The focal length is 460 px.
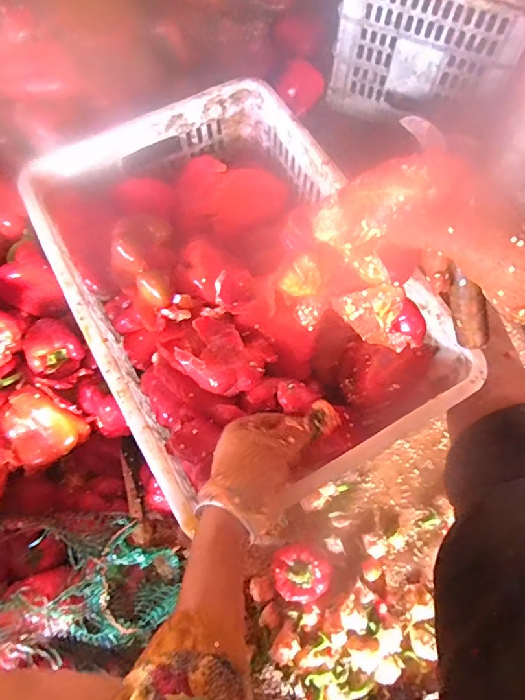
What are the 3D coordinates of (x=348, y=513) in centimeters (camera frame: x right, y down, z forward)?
(12.4, 23.6, 67.4)

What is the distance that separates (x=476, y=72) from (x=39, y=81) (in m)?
0.692

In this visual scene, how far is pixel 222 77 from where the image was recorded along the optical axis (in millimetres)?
784

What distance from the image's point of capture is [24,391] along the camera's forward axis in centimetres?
61.9

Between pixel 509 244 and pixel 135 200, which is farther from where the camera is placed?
pixel 135 200

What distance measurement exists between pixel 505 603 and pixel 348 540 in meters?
0.269

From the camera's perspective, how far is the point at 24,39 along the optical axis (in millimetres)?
656

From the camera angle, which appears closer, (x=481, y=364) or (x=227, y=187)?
(x=481, y=364)

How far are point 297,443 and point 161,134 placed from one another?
1.515ft

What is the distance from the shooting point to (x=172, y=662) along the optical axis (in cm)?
27.0

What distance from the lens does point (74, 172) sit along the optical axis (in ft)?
2.030

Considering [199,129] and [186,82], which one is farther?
[186,82]

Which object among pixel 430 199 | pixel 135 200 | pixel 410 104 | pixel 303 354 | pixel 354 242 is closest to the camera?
pixel 430 199

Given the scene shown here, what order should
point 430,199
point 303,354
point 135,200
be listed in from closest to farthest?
1. point 430,199
2. point 303,354
3. point 135,200

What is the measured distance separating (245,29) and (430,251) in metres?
0.700

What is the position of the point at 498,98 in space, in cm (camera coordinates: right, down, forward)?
(39.9, -42.7, 78.8)

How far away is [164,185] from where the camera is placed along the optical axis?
2.137 ft

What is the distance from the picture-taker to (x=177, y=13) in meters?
0.718

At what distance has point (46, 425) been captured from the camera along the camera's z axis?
63.0 centimetres

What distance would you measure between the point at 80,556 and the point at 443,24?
0.923 metres

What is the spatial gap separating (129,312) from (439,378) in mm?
400

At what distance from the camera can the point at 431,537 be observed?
671mm

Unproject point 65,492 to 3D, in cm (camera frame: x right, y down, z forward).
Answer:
(-27.6, 20.0, 64.9)
